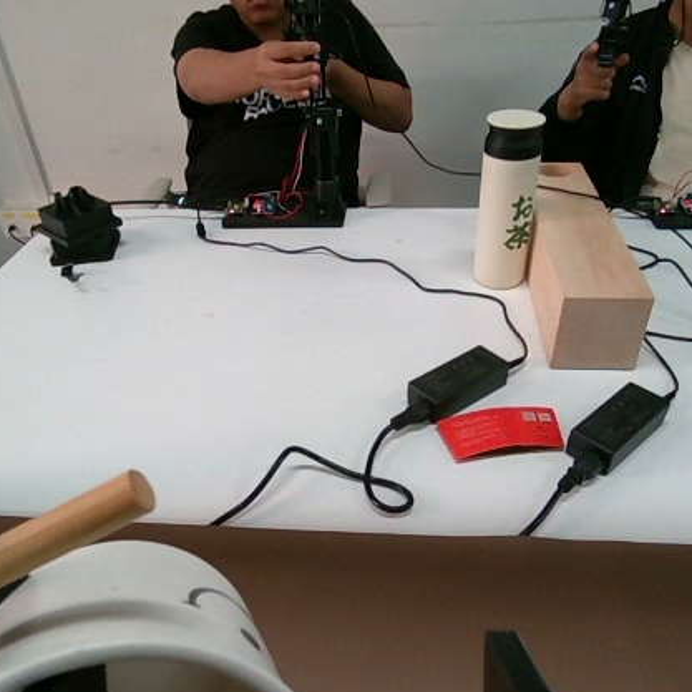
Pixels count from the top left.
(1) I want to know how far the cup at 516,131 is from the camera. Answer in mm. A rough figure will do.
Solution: 736
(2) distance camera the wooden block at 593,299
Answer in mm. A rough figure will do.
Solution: 664
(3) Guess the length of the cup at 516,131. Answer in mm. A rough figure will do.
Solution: 216
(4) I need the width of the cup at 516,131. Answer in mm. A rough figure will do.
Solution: 65
